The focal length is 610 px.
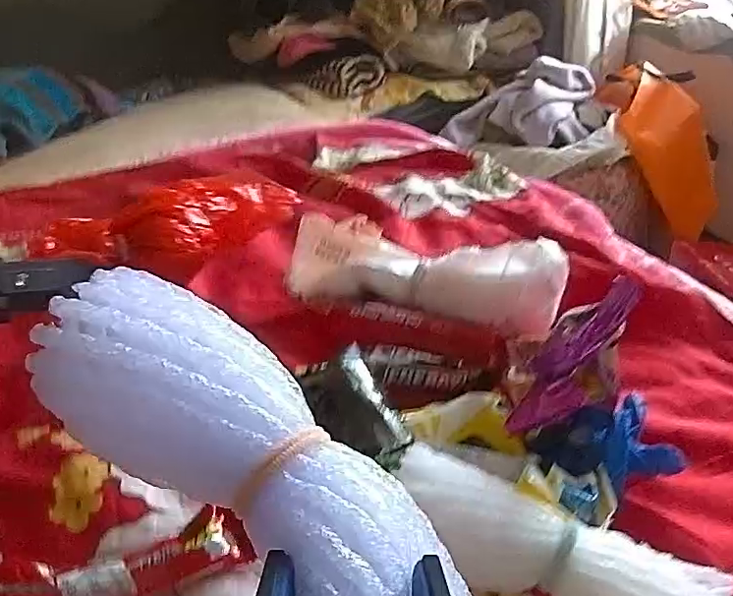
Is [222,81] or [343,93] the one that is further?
[222,81]

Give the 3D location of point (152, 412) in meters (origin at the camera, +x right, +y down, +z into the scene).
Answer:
(-0.047, 0.024, 0.126)

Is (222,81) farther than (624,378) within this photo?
Yes

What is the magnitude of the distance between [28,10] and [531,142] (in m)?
1.738

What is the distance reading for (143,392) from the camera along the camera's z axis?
0.415 feet

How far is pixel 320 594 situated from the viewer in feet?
0.342

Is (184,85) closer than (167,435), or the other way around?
(167,435)

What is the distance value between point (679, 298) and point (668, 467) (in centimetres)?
17.7

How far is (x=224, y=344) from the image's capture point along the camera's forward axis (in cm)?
13.6

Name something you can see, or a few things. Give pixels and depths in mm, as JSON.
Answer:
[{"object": "white plastic bag", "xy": [457, 280], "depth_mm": 327}, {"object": "red bag", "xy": [201, 221], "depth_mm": 247}]

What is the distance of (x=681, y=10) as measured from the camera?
5.110ft

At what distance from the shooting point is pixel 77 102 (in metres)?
1.435

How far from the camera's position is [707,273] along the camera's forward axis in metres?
1.350

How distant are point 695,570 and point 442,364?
154 mm

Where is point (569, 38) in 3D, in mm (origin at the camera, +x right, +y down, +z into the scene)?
(634, -854, 1733)

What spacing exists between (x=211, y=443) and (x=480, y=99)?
177.8 centimetres

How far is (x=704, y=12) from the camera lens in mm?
1465

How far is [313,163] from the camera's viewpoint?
0.700m
